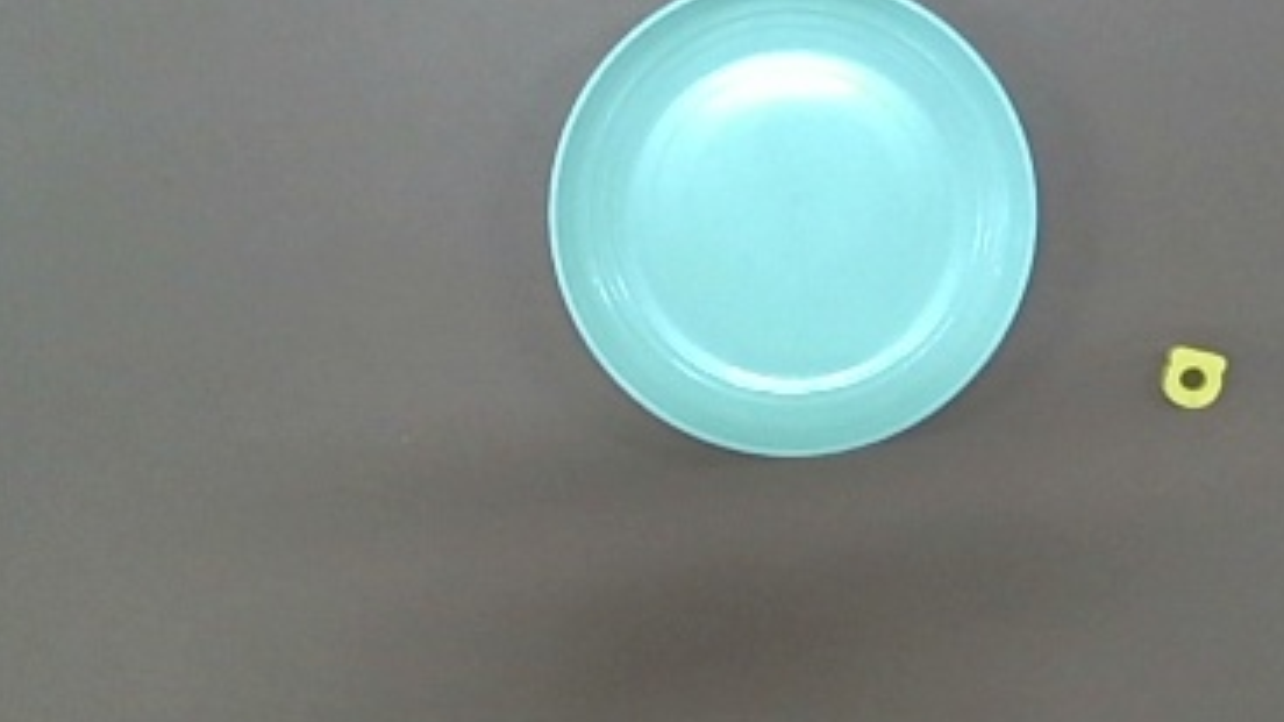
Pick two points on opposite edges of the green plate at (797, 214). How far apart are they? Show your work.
Actual size ≈ 19.5 cm
Edge pixels: (553, 214), (1034, 214)
Apparent size = 1034 - 553 = 481 px
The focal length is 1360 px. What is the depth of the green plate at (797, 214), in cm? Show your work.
Depth = focal length * actual size / apparent size = 1360 * 19.5 / 481 = 55.1 cm
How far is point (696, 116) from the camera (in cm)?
55.9
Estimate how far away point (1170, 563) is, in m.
0.591
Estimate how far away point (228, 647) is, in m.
0.594
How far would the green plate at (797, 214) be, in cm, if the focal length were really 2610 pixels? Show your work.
Depth = focal length * actual size / apparent size = 2610 * 19.5 / 481 = 105.8 cm
